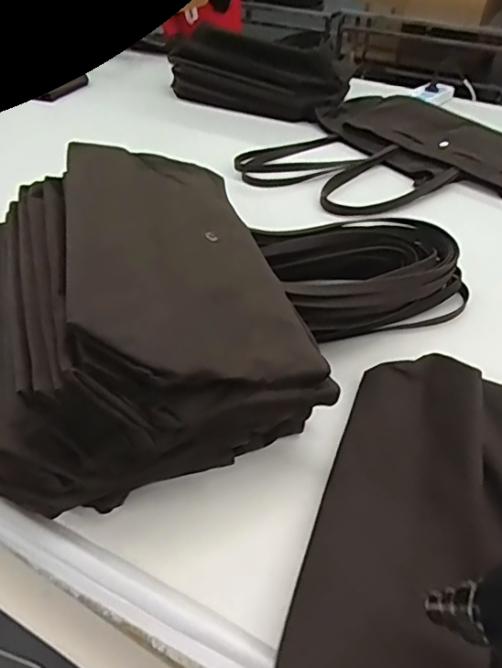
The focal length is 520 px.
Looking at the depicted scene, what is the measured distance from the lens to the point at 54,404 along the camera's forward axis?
15.84 inches

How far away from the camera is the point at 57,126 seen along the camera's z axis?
3.743ft

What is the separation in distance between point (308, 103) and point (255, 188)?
33.6 centimetres

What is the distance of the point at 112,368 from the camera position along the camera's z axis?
15.73 inches

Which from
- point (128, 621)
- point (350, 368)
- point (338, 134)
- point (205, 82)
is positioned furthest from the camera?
point (205, 82)

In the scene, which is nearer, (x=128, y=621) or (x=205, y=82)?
(x=128, y=621)

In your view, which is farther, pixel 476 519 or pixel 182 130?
pixel 182 130

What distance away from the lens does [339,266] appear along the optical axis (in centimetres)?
69.0

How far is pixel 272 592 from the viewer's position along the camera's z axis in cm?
40.2

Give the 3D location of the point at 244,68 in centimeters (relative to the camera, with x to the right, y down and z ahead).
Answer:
(-1.5, -57.7, 113.2)

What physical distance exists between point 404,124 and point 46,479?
3.111 feet

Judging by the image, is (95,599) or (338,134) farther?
(338,134)

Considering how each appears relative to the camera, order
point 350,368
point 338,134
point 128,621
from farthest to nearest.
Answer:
point 338,134, point 350,368, point 128,621

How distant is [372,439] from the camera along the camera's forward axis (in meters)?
0.499

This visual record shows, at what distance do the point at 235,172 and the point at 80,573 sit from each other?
725 mm

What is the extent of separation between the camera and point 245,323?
1.522 feet

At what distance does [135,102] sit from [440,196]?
0.742 meters

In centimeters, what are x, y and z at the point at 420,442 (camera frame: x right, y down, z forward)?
(15.7, 10.1, 48.5)

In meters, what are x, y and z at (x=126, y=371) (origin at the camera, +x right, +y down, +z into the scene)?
(-0.094, 0.028, 0.397)

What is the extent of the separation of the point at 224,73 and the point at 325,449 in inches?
37.60

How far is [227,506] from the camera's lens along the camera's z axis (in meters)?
0.471

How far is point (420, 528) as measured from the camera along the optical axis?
0.417 meters

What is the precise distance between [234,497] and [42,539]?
0.539 feet
